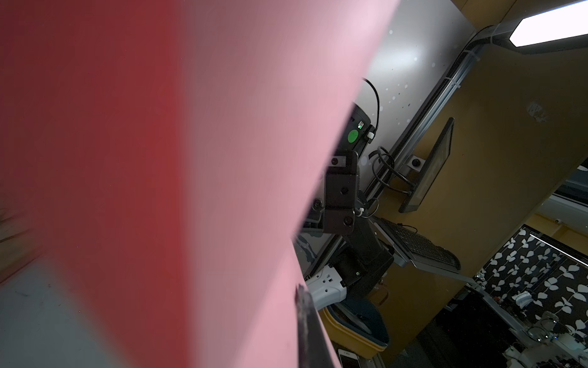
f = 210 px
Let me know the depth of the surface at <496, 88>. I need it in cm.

68.1

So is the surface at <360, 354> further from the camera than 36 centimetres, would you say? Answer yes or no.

yes

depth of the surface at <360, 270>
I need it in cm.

41.3

